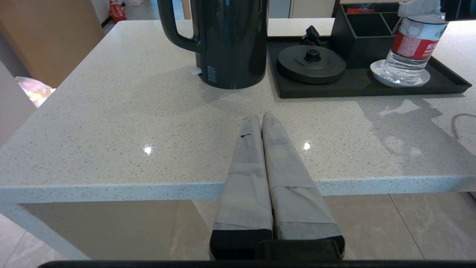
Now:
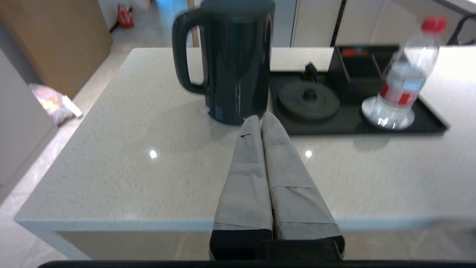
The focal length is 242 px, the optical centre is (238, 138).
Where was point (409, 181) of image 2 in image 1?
[431, 139]
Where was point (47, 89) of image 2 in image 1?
[35, 81]
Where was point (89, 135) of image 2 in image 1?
[64, 100]
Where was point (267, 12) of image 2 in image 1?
out of view
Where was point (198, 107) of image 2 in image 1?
[189, 72]
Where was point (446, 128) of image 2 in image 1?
[467, 85]
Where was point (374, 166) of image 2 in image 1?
[389, 125]
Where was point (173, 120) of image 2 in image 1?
[160, 84]
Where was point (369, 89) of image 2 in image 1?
[378, 49]
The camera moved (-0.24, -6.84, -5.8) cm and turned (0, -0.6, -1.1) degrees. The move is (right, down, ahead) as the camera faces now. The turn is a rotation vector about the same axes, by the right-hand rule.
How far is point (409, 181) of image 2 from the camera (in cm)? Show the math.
Same point in image 1: (431, 139)
Lens distortion: small
Without the rotation = (431, 139) rotated by (0, 0.6, 1.1) degrees = (435, 143)
Parallax in y = 143 - 181 = -38 px
Pixels from centre = 143 - 138 = 5 px
Depth = (focal length * move down - pixels from centre * move ahead) / parallax = (242 * (-6.84) - 5 * (-5.8)) / (-38) = (-1655.28 - (-29)) / (-38) = -1626.28 / (-38) = 42.8 cm
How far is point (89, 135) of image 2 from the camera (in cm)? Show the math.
Same point in image 1: (64, 100)
Lens distortion: small
Without the rotation = (64, 100) rotated by (0, 0.6, 1.1) degrees = (69, 97)
Parallax in y = 97 - 135 = -38 px
Pixels from centre = 97 - 138 = -41 px
Depth = (focal length * move down - pixels from centre * move ahead) / parallax = (242 * (-6.84) - (-41) * (-5.8)) / (-38) = (-1655.28 - 237.8) / (-38) = -1893.08 / (-38) = 49.8 cm
